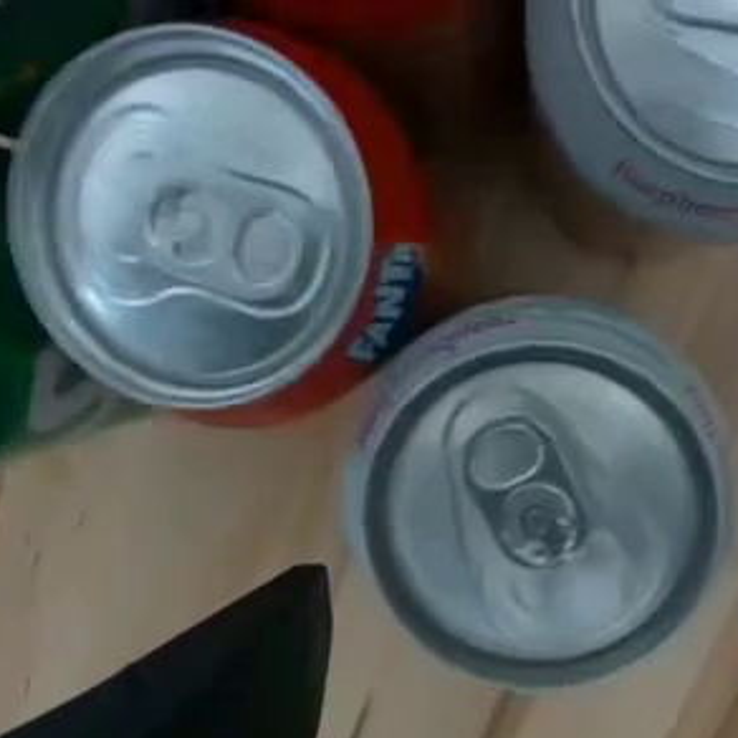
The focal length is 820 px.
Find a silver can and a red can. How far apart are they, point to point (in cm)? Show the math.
Silver can: at (537, 471), depth ≈ 12.1 cm
Red can: at (221, 211), depth ≈ 11.7 cm
Offset in the image plane ≈ 5.9 cm
Depth offset = 12.1 - 11.7 = 0.4 cm
Straight-line distance = sqrt(offset in the image plane^2 + depth offset^2) = sqrt(5.9^2 + 0.4^2) = 5.9 cm
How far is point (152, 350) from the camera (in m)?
0.123
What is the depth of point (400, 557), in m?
0.127
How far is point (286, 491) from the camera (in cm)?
25.2
